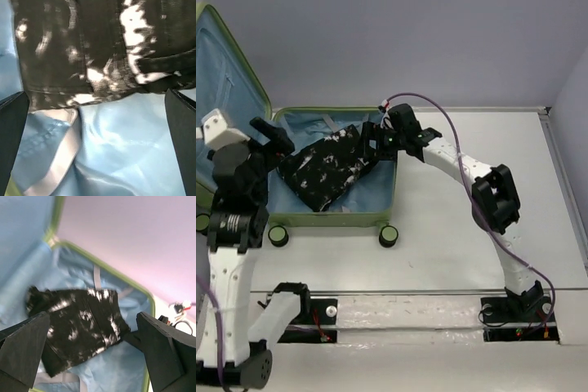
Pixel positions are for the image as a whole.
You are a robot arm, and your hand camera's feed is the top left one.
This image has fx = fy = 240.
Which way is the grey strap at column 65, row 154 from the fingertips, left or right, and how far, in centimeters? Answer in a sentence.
It comes to 4.5 centimetres to the left.
